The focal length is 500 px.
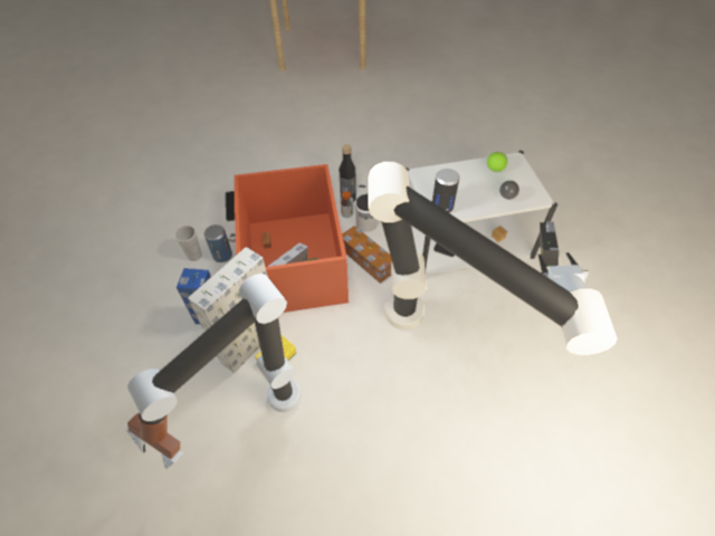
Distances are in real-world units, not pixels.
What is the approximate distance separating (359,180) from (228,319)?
104.5 cm

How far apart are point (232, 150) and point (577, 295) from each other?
147.5 centimetres

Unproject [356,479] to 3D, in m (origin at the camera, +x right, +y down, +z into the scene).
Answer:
(-0.001, 0.521, 1.221)

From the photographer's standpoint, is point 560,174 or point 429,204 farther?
point 560,174

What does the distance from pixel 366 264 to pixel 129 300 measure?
75.0 centimetres

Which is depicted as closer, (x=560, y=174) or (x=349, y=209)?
(x=349, y=209)

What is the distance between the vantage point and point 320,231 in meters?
1.717

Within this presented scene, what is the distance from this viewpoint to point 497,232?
1649mm

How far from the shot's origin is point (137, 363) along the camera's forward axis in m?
1.422

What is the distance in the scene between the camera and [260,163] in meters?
1.942

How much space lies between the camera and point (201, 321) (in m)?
1.223

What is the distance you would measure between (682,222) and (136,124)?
2.152 m

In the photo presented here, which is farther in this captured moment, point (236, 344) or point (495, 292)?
point (495, 292)

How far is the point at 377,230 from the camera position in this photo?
1722mm

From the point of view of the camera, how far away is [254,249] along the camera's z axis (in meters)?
1.671

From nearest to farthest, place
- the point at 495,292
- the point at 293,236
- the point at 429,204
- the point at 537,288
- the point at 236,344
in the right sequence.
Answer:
1. the point at 537,288
2. the point at 429,204
3. the point at 236,344
4. the point at 495,292
5. the point at 293,236

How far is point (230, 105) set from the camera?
2.179m

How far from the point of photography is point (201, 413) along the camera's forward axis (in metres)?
1.329

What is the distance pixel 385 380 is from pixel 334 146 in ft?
3.373

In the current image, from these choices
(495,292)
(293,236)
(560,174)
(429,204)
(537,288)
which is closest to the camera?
(537,288)

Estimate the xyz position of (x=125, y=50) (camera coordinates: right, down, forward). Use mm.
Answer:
(-1144, -1073, 2466)

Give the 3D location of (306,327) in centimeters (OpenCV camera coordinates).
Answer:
(-15.2, 17.9, 148.7)

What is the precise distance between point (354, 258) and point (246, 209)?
410mm
